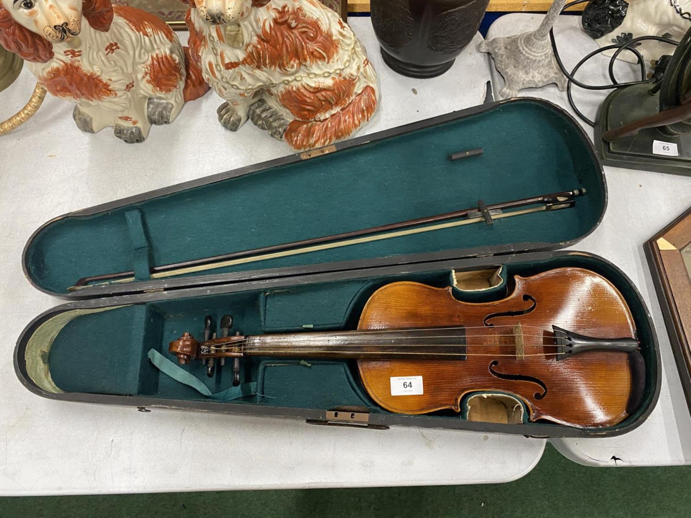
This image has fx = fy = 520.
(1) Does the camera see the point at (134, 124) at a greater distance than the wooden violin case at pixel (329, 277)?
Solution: Yes
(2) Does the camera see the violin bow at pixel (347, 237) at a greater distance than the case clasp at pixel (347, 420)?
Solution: Yes
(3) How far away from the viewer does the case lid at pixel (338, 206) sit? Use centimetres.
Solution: Around 72.4 cm
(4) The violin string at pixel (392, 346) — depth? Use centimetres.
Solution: Around 63.1 cm
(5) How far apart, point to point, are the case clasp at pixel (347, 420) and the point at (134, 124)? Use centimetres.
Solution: Around 54.2 cm
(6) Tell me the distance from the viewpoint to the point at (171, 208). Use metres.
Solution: Around 0.722 m
